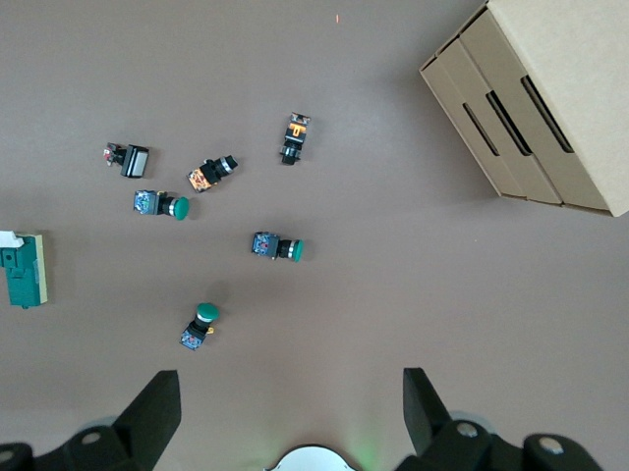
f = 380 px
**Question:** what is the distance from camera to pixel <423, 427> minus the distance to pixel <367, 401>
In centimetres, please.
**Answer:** About -56.9 cm.

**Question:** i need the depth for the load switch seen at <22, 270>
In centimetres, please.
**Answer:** About 61.2 cm.

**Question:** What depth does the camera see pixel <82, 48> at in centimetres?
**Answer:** About 58.2 cm.

